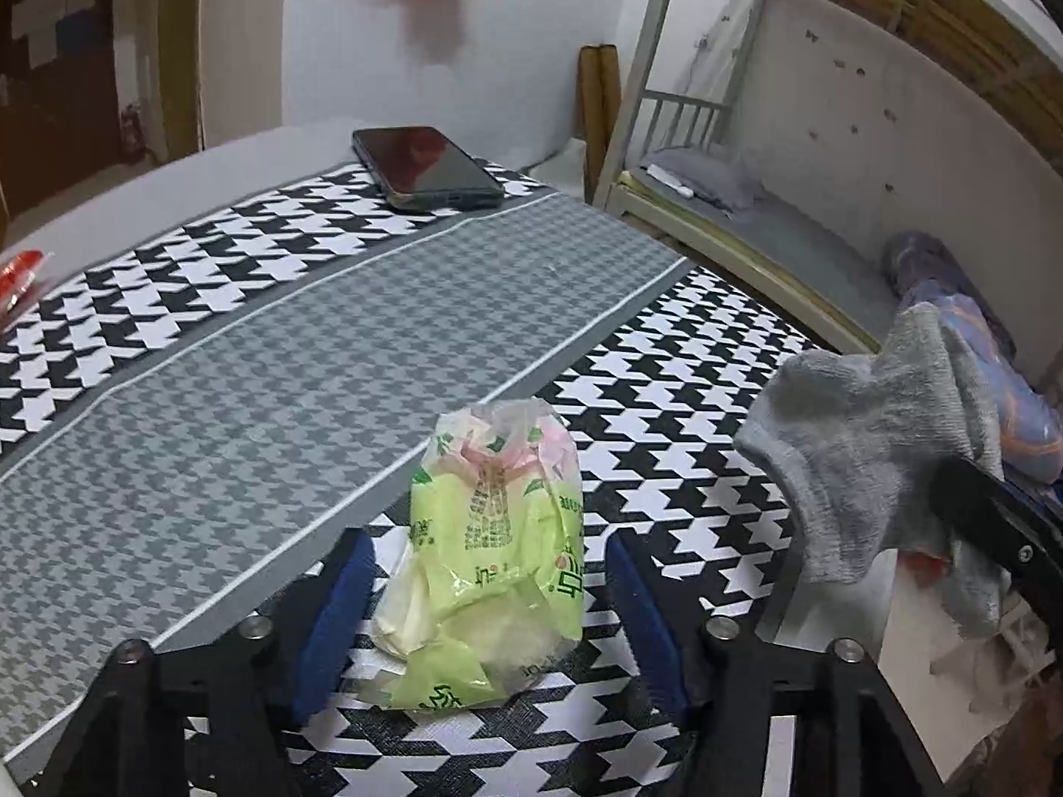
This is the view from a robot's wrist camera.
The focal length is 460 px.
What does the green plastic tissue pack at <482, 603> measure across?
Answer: 4.1 centimeters.
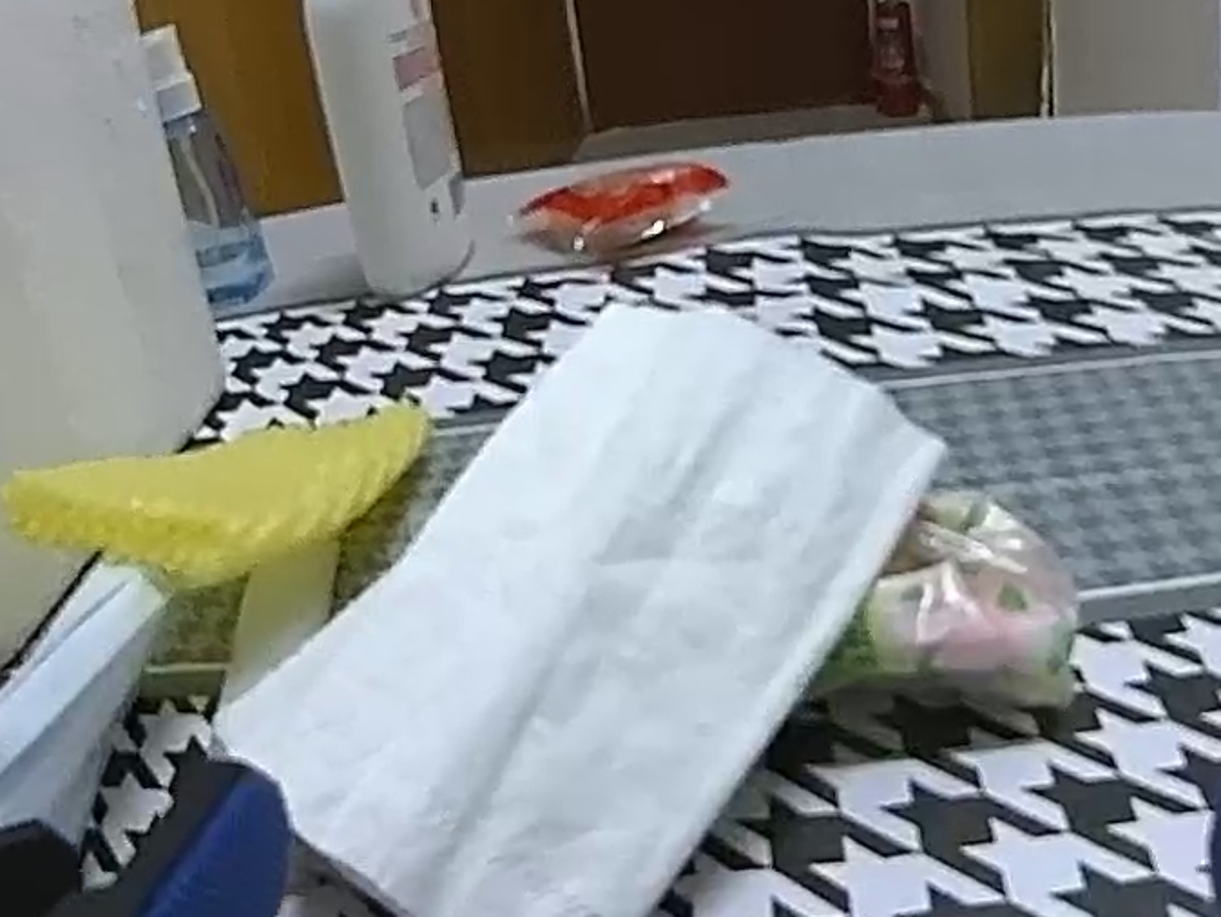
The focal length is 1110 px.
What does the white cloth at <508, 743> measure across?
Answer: 6.6 centimeters.
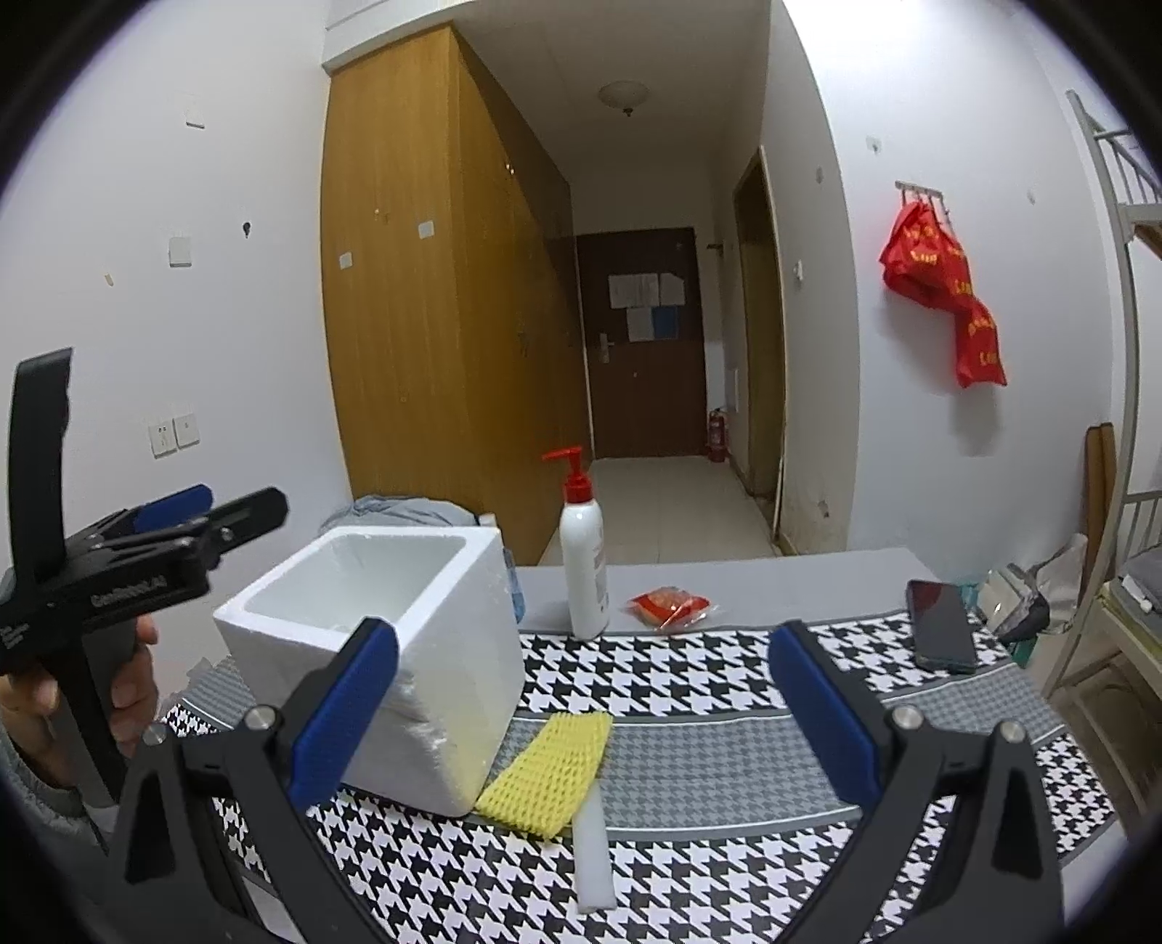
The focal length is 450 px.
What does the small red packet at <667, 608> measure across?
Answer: 6.9 centimeters.
